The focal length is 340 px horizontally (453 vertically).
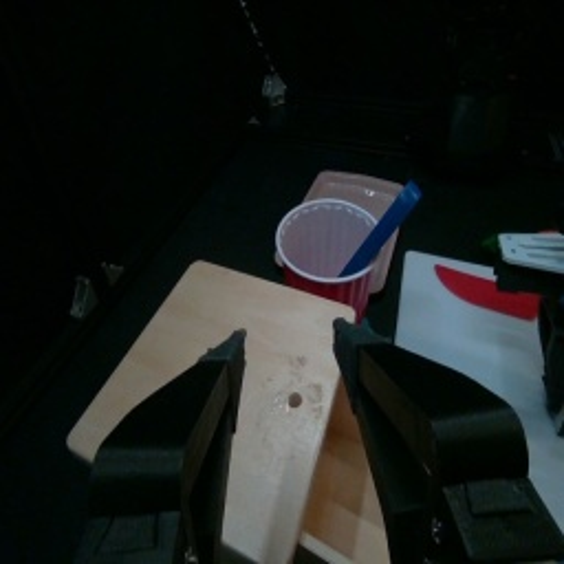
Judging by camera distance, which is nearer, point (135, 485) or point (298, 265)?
point (135, 485)

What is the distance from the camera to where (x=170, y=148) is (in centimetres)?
48.4

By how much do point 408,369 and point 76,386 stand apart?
35.0cm

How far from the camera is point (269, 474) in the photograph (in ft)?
0.586

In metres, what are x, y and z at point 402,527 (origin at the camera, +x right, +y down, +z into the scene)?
(0.035, 0.052, 0.098)

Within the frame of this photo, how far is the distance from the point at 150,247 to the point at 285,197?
20.4cm

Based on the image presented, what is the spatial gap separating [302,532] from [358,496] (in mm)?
102

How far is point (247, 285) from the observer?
26.2cm

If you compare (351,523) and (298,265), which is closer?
(351,523)

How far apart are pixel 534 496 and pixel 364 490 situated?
20.7 centimetres

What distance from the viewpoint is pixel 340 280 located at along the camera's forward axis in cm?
26.5

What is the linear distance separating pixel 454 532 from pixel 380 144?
1.917 ft

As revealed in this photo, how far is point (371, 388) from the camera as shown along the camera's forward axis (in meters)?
0.107

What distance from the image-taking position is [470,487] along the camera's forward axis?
0.070 metres

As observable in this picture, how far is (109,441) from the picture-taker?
0.074 meters

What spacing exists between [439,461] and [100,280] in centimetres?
40.1

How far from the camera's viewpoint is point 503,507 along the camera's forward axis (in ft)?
0.221

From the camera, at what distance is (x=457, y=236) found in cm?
43.7

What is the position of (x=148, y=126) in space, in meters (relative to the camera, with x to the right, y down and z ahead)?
(-0.175, -0.158, 0.441)

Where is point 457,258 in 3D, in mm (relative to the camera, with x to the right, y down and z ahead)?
(213, -27, 412)

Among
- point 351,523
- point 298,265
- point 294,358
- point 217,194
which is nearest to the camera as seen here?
point 294,358

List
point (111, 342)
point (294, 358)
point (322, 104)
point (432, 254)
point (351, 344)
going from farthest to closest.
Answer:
point (322, 104) > point (432, 254) > point (111, 342) > point (294, 358) > point (351, 344)

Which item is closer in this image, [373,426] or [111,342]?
[373,426]
